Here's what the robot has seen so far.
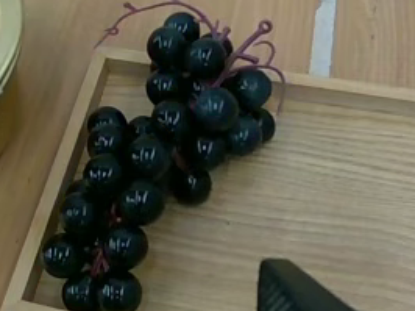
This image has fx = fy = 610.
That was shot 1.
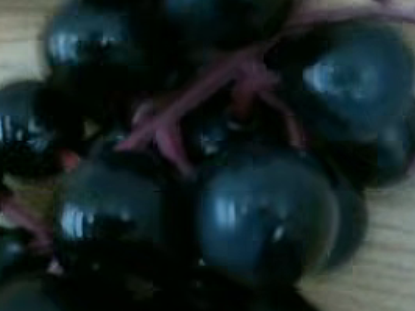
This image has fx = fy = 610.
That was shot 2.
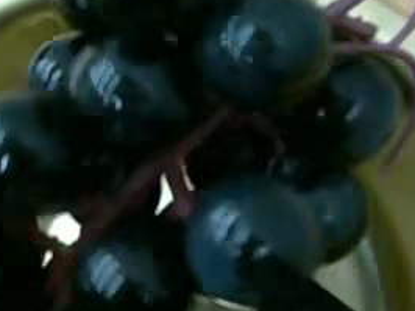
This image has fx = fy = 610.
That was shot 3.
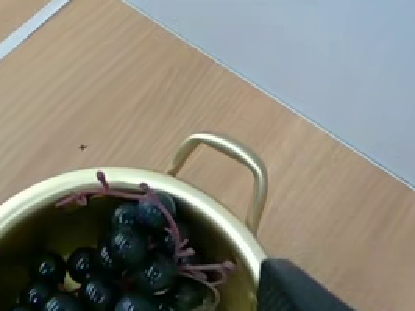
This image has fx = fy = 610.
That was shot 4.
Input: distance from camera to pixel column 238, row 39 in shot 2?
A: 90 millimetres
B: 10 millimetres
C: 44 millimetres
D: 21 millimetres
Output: A
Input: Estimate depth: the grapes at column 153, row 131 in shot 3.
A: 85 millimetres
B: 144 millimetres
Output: A
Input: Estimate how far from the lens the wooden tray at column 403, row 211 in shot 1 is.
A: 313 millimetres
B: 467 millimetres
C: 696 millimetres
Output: A
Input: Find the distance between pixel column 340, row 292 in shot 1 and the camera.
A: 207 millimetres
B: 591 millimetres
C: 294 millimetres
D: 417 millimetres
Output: C
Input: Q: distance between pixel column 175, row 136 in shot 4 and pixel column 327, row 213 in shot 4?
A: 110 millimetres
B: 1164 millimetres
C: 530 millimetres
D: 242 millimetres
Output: A
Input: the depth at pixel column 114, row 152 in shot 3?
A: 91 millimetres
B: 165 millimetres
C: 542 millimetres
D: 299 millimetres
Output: A
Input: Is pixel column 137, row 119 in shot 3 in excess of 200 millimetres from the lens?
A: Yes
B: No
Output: B
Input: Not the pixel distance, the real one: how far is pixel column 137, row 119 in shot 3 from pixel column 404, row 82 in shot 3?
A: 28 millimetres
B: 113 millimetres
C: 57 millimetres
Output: C
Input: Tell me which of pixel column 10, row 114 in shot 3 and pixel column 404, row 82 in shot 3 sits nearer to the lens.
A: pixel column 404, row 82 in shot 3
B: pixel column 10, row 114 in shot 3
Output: B
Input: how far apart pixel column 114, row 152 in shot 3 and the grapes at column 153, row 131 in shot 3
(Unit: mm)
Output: 9 millimetres
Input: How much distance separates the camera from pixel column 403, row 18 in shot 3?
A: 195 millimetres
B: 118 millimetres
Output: B
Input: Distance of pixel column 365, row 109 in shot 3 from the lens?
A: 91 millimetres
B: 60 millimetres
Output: A
